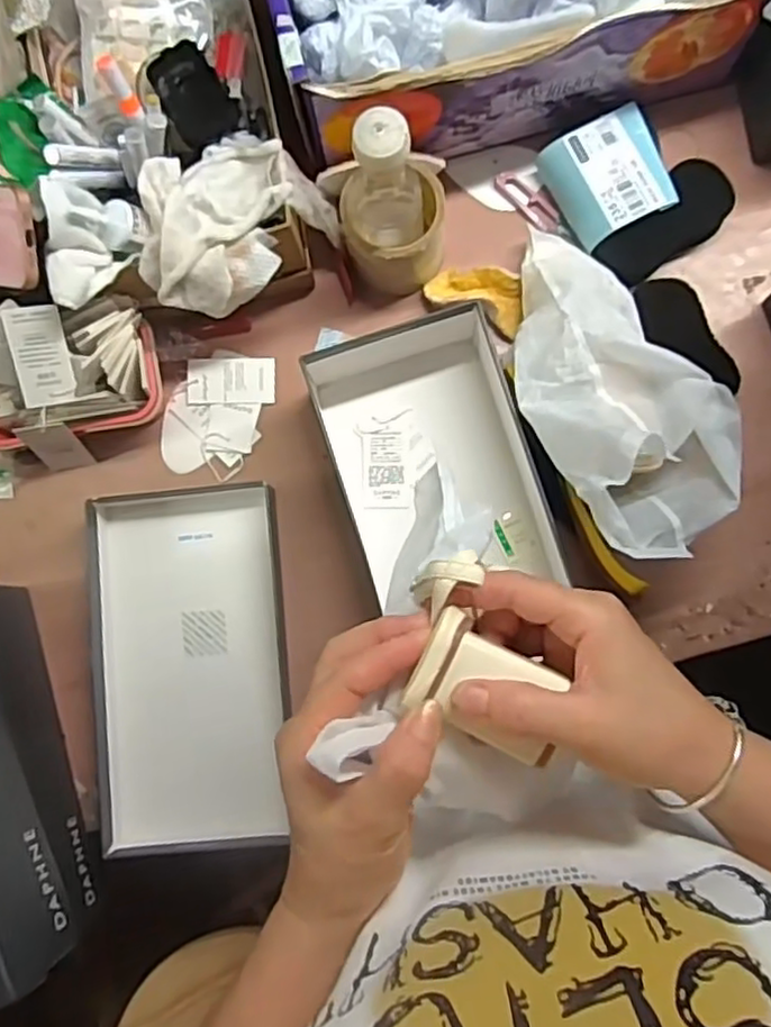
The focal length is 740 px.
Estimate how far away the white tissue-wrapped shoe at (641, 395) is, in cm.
59.3
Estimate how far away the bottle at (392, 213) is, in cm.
60.3
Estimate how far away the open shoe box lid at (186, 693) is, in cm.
64.9
